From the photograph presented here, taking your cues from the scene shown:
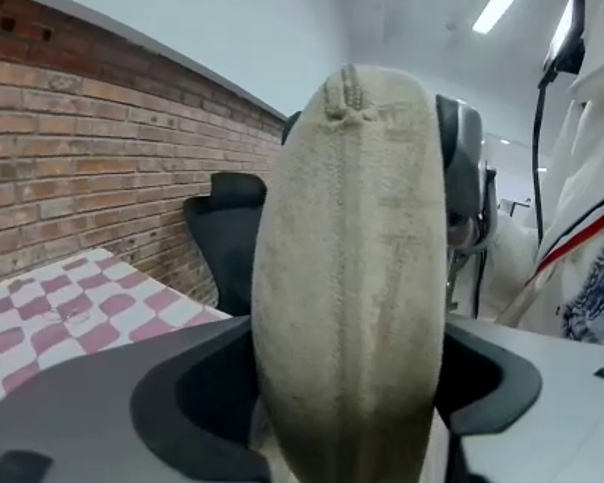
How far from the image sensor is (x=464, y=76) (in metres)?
2.030

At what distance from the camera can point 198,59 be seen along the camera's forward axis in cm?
63.8

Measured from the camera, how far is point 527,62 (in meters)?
1.317

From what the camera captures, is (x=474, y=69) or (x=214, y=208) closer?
(x=214, y=208)

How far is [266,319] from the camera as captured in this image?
0.085 m

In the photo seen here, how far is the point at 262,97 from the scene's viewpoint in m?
1.105

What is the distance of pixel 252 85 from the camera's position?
0.983 meters

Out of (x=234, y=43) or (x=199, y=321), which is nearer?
(x=199, y=321)

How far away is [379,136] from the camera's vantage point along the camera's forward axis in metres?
0.064

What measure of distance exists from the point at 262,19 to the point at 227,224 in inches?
41.48

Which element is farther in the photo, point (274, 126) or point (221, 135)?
point (274, 126)

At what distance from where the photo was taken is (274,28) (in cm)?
91.0

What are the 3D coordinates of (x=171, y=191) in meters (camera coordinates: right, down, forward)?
(-0.581, -0.206, 0.920)

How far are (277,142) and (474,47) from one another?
2848mm

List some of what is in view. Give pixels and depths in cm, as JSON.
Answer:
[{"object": "case", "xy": [347, 297], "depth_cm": 7.2}]

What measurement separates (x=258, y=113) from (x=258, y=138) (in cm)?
17.0

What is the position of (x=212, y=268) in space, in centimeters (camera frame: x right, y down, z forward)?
(-37.6, 11.8, 93.5)

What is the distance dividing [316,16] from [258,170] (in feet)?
4.402
